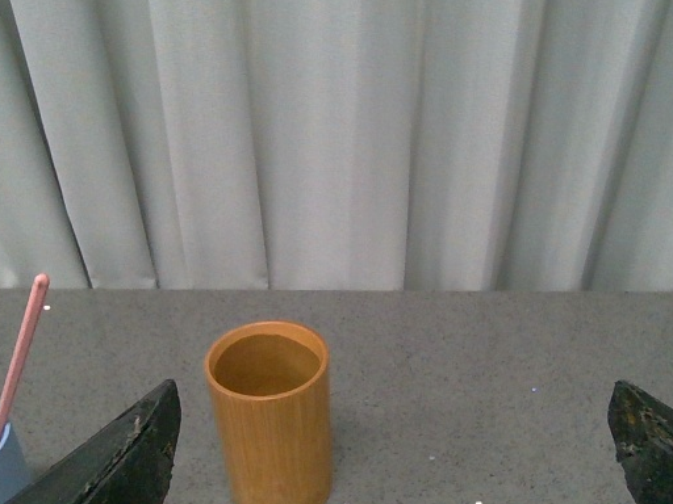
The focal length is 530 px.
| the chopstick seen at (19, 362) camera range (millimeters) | 281 |
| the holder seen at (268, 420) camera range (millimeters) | 320 |
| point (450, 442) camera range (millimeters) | 439 |
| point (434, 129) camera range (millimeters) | 587 |
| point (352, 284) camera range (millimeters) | 648 |
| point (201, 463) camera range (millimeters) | 419 |
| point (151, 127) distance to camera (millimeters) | 574 |
